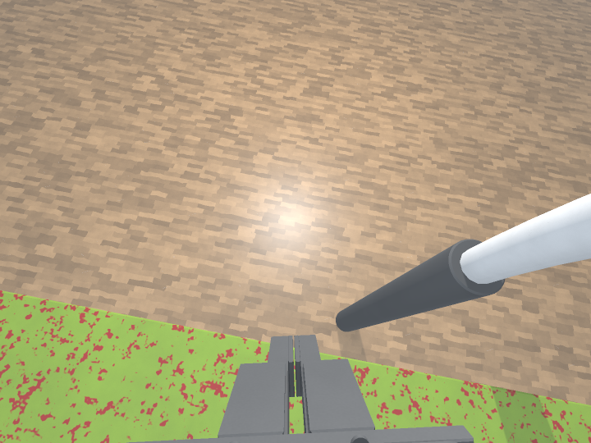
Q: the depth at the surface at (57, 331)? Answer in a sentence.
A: The camera sees the surface at (57, 331) at a depth of 40 centimetres.
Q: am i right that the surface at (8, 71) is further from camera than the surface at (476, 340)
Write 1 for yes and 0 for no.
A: 1
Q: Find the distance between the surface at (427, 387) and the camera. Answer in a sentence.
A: Measured from the camera, the surface at (427, 387) is 41 centimetres away.
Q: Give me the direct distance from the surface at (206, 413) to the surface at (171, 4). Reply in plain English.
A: Straight-line distance, the surface at (206, 413) to the surface at (171, 4): 247 centimetres.
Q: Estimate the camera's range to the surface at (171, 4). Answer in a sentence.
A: The picture puts the surface at (171, 4) at a depth of 201 centimetres.
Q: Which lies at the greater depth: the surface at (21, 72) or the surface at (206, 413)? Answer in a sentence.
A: Of the surface at (21, 72) and the surface at (206, 413), the one farther from the camera is the surface at (21, 72).
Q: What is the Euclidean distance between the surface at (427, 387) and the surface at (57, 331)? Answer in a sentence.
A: The Euclidean distance from the surface at (427, 387) to the surface at (57, 331) measures 50 centimetres.
